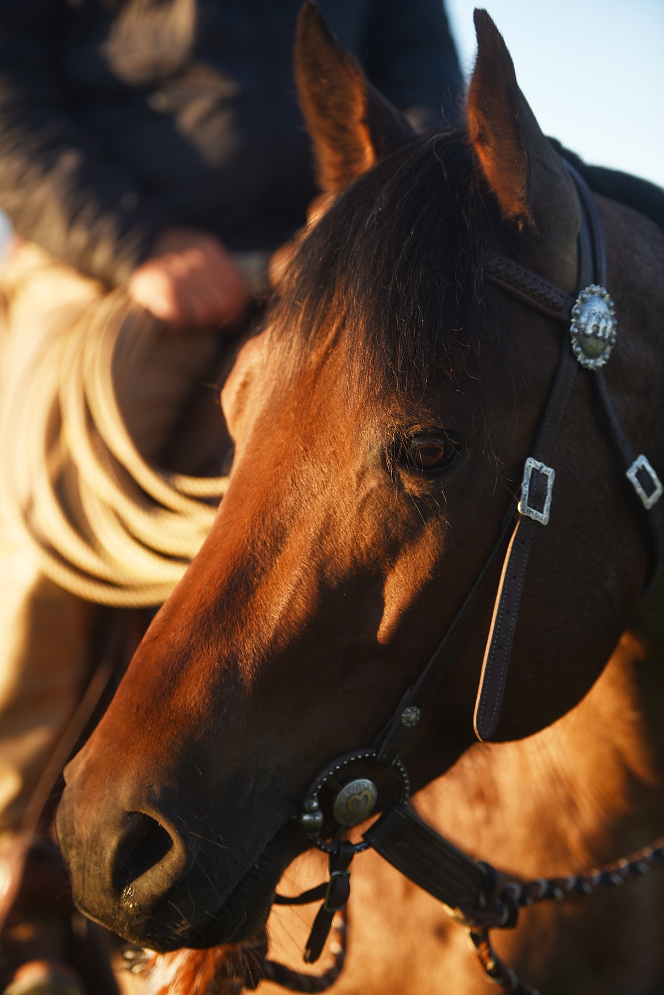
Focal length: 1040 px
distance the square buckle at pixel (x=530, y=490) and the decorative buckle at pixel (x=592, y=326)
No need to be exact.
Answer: Around 12cm.
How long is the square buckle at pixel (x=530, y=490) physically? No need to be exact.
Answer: Around 4cm.
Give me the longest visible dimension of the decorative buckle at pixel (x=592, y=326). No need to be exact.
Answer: Around 5cm.
